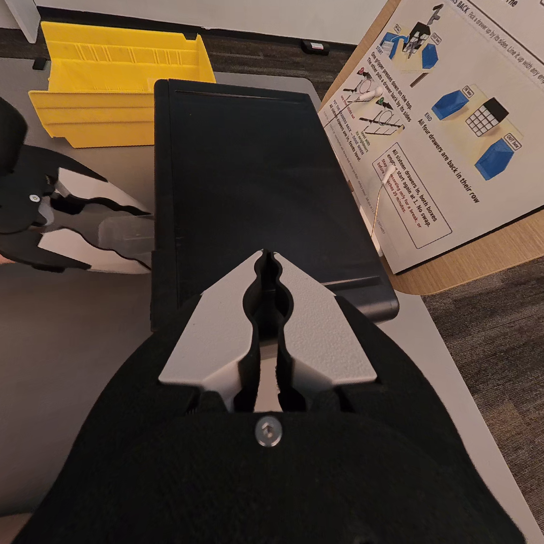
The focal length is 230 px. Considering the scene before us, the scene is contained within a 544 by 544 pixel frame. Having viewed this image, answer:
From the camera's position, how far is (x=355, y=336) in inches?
3.04

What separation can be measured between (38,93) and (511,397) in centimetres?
193.1

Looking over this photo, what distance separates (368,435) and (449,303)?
161.9 cm

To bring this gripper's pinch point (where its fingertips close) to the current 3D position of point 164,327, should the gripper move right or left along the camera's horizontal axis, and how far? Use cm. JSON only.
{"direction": "left", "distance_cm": 3.7}

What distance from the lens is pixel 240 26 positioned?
2148 millimetres

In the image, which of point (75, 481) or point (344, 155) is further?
point (344, 155)

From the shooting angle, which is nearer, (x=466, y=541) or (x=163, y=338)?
(x=466, y=541)

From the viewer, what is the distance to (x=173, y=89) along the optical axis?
215 millimetres

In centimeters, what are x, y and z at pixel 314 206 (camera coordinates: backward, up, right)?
(-18.5, 5.3, 3.4)

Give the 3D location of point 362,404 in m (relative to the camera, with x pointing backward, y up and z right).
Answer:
(-0.059, -0.034, 0.023)

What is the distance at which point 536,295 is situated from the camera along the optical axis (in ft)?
4.754

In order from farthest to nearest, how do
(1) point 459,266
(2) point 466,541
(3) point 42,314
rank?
1. (3) point 42,314
2. (1) point 459,266
3. (2) point 466,541

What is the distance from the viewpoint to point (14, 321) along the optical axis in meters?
0.297

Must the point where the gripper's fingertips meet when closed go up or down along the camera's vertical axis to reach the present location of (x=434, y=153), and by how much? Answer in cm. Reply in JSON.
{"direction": "up", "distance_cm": 10.7}

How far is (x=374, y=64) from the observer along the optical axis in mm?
291

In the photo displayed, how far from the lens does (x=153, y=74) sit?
509mm

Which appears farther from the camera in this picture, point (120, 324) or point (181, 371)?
point (120, 324)

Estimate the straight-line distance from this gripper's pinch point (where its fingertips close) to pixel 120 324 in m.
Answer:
0.280

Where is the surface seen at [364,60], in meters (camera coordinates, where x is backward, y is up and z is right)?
(-0.304, 0.282, 0.123)

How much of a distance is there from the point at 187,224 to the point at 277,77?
0.726m

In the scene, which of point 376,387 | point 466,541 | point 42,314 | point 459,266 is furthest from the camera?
point 42,314

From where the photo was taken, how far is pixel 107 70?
1.585 ft

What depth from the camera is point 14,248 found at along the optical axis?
7.06 inches

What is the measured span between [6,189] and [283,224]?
217 mm

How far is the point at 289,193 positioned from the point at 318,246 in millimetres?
52

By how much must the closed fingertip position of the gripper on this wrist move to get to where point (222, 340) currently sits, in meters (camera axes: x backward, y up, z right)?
(0.077, -0.036, -0.015)

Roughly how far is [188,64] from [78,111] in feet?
0.912
